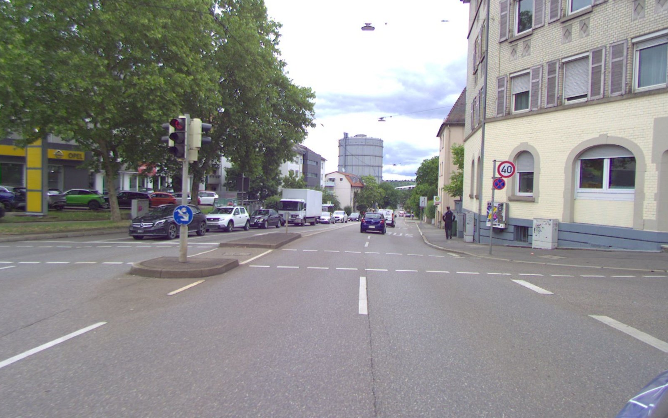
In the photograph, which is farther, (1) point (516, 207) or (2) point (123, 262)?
(1) point (516, 207)

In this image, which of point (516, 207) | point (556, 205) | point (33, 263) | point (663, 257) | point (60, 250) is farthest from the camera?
point (516, 207)

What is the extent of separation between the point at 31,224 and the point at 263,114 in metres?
16.2

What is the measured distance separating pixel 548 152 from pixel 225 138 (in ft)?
67.2

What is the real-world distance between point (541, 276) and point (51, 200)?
95.8ft

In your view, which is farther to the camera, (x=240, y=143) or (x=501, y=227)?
(x=240, y=143)

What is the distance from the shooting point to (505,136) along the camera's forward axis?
17.7 meters

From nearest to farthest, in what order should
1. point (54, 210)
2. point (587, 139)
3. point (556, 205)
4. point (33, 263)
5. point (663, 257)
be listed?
point (33, 263) < point (663, 257) < point (587, 139) < point (556, 205) < point (54, 210)

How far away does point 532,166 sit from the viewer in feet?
54.9

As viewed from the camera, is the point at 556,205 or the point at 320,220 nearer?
the point at 556,205

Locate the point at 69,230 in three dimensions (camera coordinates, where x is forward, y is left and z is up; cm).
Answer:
(1929, 1278, -101)

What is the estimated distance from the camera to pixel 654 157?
12.8 meters

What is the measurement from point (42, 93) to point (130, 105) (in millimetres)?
3895

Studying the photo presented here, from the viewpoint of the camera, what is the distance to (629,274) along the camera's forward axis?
9846 millimetres

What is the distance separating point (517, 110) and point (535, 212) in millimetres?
4131

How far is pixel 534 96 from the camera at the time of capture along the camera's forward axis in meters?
16.4

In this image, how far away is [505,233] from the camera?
1764 centimetres

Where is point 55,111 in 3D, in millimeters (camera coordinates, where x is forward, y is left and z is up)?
(17800, 12576, 4213)

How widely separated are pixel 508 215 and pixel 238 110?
19.0 m

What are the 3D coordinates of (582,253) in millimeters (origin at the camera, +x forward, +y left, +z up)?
(13314, -7695, -1323)

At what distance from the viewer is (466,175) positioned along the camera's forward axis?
83.9 ft

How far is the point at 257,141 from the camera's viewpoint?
3219 cm

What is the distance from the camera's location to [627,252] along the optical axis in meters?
12.6
